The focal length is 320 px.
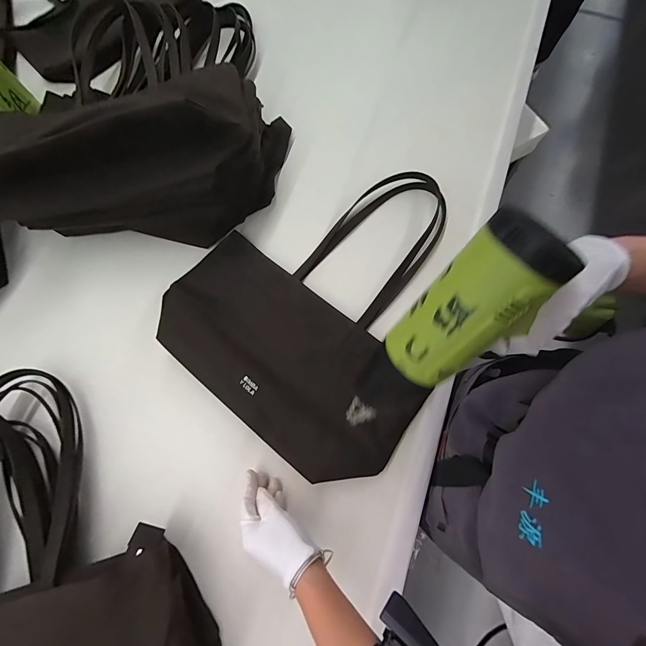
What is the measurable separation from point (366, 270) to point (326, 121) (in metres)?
1.115

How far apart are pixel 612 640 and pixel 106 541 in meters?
0.495

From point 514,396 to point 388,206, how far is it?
14.16 inches

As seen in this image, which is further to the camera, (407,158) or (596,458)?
(407,158)

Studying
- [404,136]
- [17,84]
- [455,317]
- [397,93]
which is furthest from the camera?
[404,136]

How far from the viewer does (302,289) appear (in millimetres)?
518

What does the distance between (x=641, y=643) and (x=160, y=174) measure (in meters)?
0.593

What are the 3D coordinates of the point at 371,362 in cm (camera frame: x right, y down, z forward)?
(7.1, 5.9, 48.1)

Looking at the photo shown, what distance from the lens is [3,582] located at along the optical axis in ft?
1.340

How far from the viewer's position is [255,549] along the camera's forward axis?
369 millimetres

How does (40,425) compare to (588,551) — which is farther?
(40,425)

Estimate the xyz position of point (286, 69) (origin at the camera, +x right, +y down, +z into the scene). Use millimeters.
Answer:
(-143, -991, 1269)

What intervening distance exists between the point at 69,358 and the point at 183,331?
0.183m

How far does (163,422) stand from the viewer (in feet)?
1.562

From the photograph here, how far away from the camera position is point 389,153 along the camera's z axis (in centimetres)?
136.8

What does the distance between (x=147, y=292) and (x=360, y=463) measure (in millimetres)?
419

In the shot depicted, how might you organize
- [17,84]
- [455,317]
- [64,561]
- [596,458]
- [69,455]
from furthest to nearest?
[17,84] > [69,455] > [64,561] > [455,317] > [596,458]

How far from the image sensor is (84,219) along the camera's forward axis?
47.9cm

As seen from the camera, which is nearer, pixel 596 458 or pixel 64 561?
pixel 596 458

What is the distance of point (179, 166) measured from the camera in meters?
0.451

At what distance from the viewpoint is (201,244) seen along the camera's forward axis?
21.67 inches

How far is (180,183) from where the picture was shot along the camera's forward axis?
464 millimetres

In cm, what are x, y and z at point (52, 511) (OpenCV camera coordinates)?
(-37.2, 25.9, 44.6)
